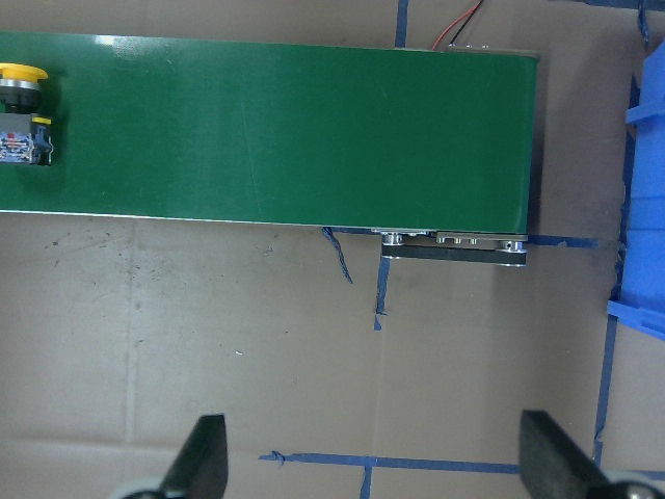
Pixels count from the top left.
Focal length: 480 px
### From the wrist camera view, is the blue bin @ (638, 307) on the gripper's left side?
No.

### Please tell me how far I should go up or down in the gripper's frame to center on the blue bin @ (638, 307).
2.9 centimeters down.

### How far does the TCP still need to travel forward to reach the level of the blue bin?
About 29.1 centimeters.

